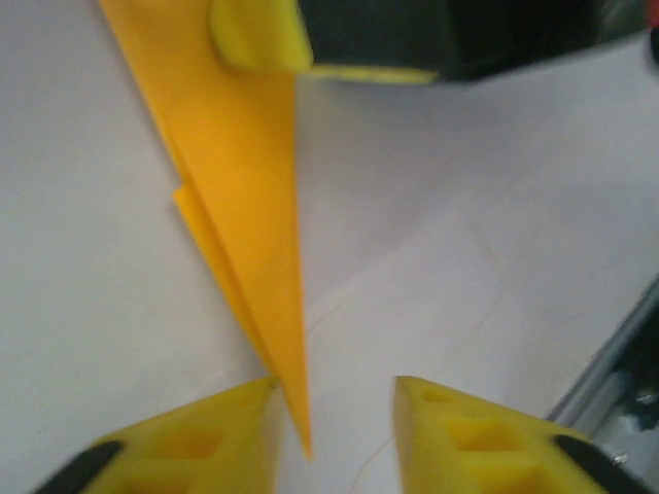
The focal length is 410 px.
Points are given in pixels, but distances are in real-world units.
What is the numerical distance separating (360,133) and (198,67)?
62mm

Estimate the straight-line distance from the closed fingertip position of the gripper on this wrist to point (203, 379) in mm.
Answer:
56

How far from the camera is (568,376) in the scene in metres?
0.256

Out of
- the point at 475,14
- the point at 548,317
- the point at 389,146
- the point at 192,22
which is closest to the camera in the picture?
the point at 475,14

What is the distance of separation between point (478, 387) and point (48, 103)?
0.691 ft

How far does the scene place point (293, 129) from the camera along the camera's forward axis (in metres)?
0.138

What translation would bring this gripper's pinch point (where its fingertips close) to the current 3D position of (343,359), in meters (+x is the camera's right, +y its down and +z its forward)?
(0.004, 0.009, 0.065)

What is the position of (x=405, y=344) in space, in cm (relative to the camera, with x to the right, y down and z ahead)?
(3.3, 4.2, 17.6)

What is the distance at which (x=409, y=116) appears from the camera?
0.166 m

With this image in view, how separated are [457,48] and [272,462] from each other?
9.7cm

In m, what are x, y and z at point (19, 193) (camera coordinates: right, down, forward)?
(-0.078, -0.013, 0.100)

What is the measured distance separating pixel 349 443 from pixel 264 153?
0.387 ft

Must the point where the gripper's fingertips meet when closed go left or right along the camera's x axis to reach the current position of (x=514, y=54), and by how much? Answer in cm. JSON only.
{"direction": "right", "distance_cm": 4.2}

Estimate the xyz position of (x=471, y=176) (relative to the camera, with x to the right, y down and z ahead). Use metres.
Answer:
(0.066, -0.033, 0.189)

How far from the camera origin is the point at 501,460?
0.058m

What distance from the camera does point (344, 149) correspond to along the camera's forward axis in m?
0.150

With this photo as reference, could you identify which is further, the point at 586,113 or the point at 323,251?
the point at 586,113

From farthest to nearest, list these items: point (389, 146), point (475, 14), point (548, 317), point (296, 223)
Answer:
point (548, 317), point (389, 146), point (296, 223), point (475, 14)

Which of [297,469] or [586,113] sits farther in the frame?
[586,113]

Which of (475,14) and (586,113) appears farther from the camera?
(586,113)

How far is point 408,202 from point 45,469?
0.485ft

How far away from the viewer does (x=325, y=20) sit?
0.091 meters

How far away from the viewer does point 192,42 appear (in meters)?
0.117

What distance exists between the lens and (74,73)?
0.341 feet

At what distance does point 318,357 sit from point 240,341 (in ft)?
0.107

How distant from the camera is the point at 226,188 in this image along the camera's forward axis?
0.126m

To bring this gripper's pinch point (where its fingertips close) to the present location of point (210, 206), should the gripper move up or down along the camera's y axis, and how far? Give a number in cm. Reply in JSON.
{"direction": "up", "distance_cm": 4.7}
